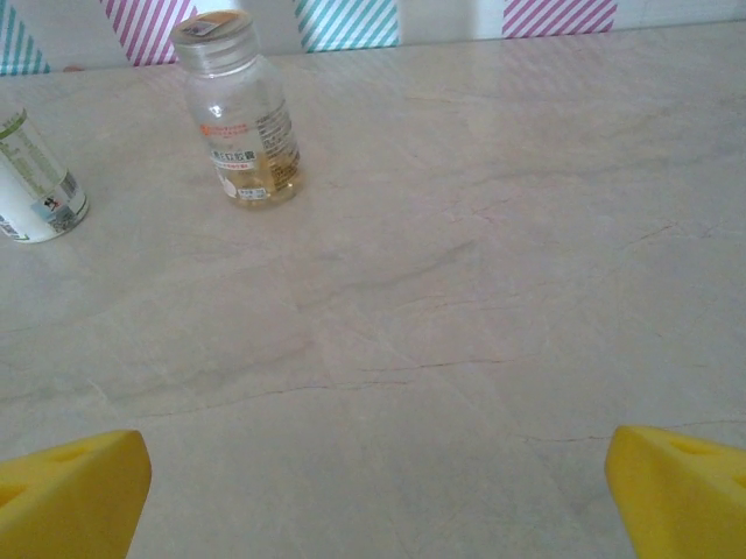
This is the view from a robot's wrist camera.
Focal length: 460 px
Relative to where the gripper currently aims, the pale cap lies 6.9cm to the left and 7.8cm up.
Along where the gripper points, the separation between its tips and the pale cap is 16.4cm.
